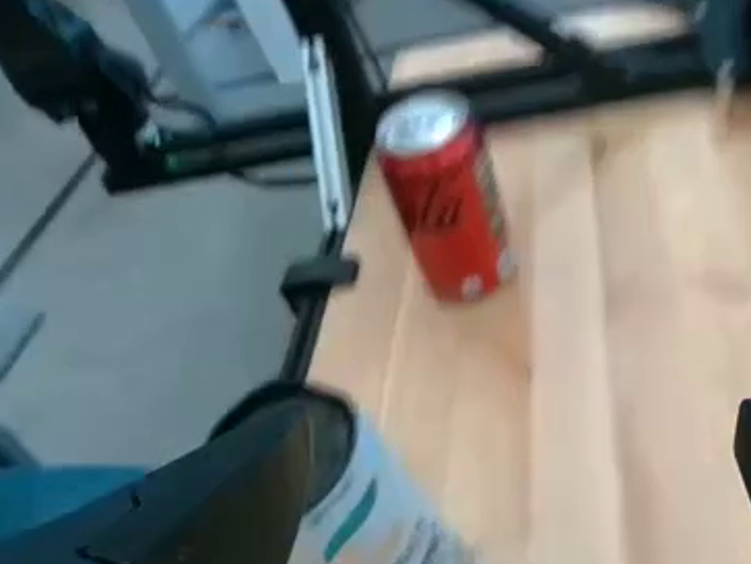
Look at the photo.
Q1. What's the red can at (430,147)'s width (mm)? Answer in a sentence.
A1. The breadth of the red can at (430,147) is about 59 millimeters.

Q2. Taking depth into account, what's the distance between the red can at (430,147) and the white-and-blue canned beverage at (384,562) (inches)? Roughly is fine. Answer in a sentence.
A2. The red can at (430,147) and the white-and-blue canned beverage at (384,562) sit about 9 inches from each other.

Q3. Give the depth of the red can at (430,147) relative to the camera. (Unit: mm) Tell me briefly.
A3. The red can at (430,147) sits 369 millimeters from the camera.

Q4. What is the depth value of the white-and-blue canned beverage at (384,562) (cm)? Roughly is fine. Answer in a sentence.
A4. The distance between the lens and the white-and-blue canned beverage at (384,562) is 23 centimeters.

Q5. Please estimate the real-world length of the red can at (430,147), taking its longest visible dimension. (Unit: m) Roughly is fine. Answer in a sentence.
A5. The longest side of the red can at (430,147) is approximately 0.13 meters.

